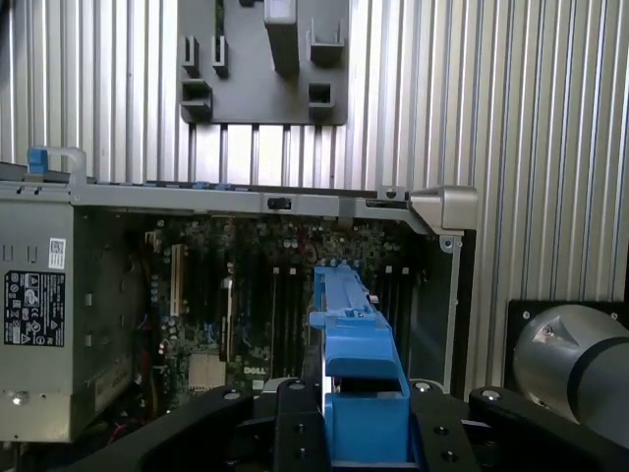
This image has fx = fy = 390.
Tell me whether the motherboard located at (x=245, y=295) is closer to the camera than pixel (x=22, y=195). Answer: No
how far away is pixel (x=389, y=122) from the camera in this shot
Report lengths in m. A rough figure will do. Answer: Somewhere near 0.50 m.
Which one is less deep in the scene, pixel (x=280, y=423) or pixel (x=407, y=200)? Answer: Pixel (x=280, y=423) is in front.
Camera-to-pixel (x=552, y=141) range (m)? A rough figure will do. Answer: That's 0.50 m.
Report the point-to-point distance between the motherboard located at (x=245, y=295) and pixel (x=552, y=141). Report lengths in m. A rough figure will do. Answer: Estimated: 0.44 m.
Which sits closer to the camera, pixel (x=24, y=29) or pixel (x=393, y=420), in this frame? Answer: Pixel (x=393, y=420), it seems.
